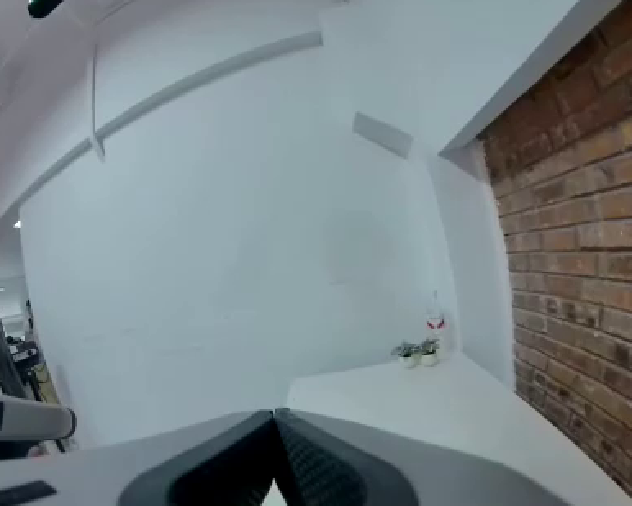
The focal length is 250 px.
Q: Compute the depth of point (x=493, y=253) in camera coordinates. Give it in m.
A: 0.777 m
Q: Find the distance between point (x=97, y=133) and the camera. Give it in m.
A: 1.015 m
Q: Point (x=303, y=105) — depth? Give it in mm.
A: 1002 mm
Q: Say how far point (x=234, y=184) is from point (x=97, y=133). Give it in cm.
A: 94.0 cm
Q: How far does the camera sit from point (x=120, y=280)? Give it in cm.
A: 100.2 cm
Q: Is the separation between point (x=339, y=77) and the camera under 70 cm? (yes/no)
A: no
